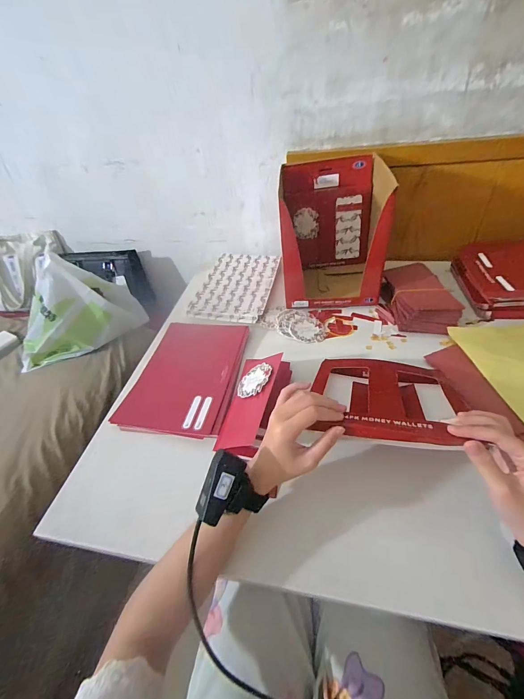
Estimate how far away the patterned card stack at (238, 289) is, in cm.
77.2
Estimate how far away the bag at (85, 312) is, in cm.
79.5
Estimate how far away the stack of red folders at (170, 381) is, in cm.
58.2
